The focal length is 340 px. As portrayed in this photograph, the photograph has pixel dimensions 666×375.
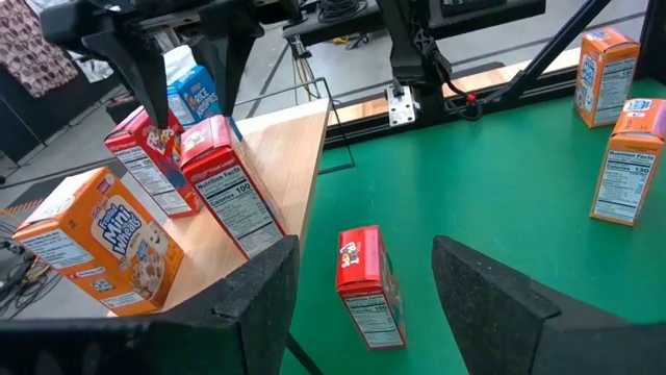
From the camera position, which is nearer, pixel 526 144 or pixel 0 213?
pixel 526 144

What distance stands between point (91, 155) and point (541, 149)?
14.147 ft

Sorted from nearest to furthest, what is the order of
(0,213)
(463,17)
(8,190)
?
(463,17) → (0,213) → (8,190)

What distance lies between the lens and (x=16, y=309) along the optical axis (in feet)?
6.726

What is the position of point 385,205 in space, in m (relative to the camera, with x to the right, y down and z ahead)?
(0.078, 0.024, 0.535)

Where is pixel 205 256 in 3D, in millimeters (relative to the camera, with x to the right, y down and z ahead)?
(-136, 69, 350)

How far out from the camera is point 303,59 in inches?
44.71

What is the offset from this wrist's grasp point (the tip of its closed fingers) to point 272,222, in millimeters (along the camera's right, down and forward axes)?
(-64, 8, 175)

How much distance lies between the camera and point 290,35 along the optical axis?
1.032m

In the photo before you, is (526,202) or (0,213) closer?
(526,202)

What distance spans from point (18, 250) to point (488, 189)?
3.294 metres

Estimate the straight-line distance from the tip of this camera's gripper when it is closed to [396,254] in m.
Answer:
0.362

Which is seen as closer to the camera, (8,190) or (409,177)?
(409,177)

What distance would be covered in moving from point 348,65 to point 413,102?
2.902 meters

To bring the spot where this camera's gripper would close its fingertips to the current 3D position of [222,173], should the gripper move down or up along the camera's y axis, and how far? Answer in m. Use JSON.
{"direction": "up", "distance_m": 0.032}

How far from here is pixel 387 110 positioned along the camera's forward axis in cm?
72.6

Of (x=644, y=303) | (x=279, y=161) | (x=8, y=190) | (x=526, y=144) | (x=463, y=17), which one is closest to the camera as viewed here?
(x=644, y=303)

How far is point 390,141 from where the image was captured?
662mm

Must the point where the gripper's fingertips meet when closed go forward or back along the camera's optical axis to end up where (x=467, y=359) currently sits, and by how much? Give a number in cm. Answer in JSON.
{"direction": "back", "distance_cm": 2.5}

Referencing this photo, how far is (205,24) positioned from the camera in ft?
0.780

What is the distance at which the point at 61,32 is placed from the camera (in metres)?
0.245

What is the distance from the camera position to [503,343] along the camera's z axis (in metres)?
0.069

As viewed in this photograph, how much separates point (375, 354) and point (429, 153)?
14.07 inches

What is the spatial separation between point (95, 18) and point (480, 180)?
1.613 feet

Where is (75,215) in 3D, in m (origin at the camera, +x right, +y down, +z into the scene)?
(-0.197, 0.018, 0.252)

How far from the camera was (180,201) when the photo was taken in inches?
15.71

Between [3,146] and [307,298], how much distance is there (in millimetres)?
5401
